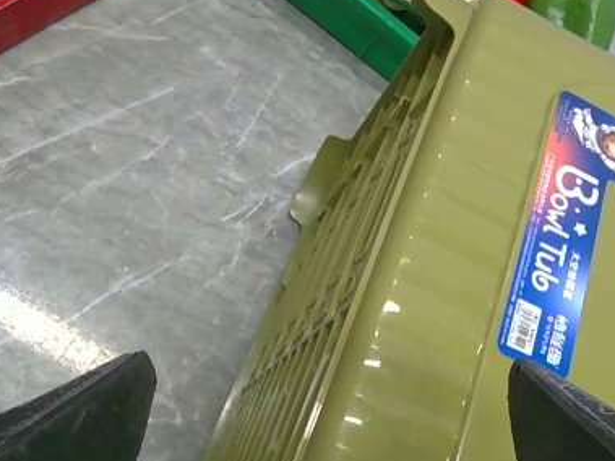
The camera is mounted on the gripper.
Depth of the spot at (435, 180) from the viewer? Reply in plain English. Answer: Measured from the camera, the spot at (435, 180) is 228 millimetres away.
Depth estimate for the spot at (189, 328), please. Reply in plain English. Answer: From the look of it, the spot at (189, 328) is 421 millimetres from the camera.
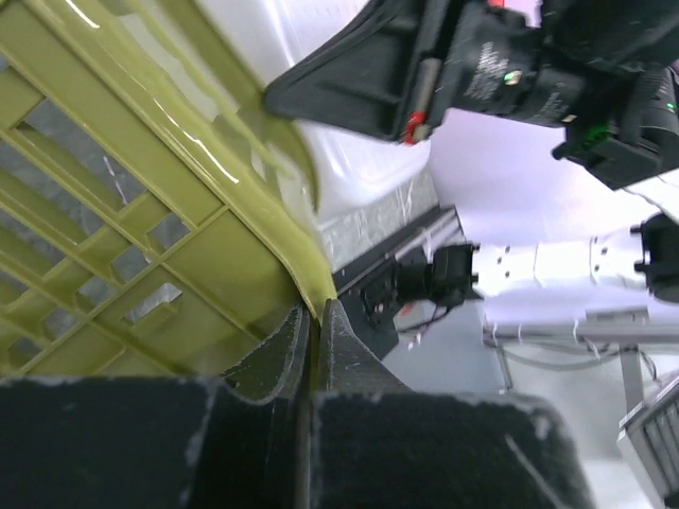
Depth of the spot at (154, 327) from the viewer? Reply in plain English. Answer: Measured from the camera, the spot at (154, 327) is 140 millimetres away.
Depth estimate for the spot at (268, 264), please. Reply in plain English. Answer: From the look of it, the spot at (268, 264) is 139 millimetres from the camera.
